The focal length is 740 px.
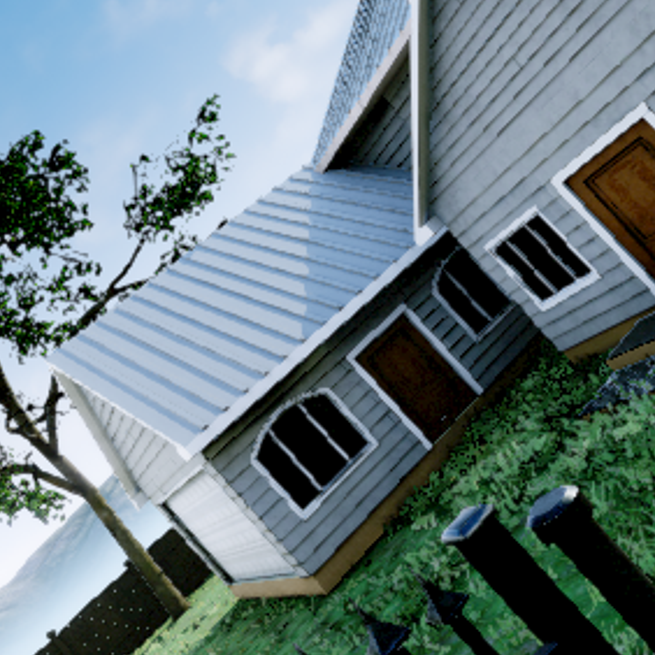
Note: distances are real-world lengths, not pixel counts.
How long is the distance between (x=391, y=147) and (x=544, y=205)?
6377mm

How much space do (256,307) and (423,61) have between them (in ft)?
17.7

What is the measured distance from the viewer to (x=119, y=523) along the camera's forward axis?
21793 millimetres

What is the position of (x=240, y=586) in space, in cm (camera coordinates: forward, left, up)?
(1609, 197, -578)

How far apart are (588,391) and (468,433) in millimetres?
3259

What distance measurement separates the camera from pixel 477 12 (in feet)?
32.4

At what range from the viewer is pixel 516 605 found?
7.42 feet

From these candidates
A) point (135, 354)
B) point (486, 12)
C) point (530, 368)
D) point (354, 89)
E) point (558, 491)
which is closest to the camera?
point (558, 491)

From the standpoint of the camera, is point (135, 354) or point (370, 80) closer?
point (135, 354)

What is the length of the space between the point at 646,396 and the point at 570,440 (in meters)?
1.03

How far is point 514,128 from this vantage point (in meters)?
10.5

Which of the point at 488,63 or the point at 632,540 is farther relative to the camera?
the point at 488,63

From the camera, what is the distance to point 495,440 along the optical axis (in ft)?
40.1

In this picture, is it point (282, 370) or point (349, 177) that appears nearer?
point (282, 370)

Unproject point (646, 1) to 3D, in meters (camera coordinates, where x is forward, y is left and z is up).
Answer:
(8.49, -3.35, 3.45)

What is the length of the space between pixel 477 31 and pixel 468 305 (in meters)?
5.99

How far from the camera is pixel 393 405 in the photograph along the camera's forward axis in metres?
13.5

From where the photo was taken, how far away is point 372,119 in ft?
54.3

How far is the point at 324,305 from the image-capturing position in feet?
44.2

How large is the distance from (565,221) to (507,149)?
1.30 meters

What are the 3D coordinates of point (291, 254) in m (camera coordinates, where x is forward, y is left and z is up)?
(15.14, 0.79, 1.44)

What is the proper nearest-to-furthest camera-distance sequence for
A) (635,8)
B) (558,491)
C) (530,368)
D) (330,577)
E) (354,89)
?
(558,491) → (635,8) → (330,577) → (530,368) → (354,89)

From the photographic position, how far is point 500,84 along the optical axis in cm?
1028
